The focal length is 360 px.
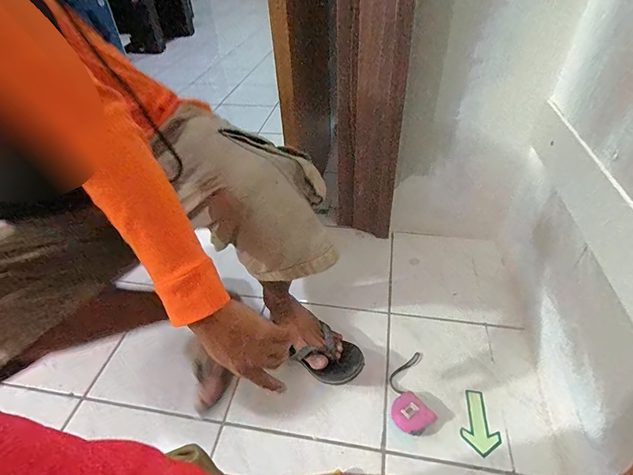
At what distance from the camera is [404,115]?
0.822 m

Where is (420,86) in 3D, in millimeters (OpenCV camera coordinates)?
(220, -321, 769)

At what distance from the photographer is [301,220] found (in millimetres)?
480

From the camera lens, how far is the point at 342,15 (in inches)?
28.02

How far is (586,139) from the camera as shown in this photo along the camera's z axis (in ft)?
2.031

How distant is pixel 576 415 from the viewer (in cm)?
60.6

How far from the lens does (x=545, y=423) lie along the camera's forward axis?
0.661 m

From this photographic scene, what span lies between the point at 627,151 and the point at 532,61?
0.317m

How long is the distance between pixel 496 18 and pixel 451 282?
0.586m

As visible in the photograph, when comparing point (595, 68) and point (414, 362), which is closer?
point (595, 68)

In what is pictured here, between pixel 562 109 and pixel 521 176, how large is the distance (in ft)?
0.657

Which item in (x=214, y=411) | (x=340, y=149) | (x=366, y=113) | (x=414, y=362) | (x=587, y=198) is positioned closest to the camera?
(x=587, y=198)

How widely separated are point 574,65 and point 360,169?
493 millimetres

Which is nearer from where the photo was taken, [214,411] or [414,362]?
[214,411]

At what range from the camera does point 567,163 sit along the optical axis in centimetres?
67.5

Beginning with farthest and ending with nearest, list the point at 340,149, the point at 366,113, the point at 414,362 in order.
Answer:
the point at 340,149 > the point at 366,113 > the point at 414,362

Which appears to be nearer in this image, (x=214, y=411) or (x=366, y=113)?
(x=214, y=411)

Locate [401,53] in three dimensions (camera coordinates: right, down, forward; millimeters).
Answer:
(171, -371, 732)

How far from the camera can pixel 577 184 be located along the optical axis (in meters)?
0.647

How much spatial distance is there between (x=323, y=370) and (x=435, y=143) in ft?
1.937

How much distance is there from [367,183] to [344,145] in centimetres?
12.8

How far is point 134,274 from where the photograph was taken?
28.67 inches

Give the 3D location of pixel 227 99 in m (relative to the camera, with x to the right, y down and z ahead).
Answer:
(-0.491, -0.761, 1.994)
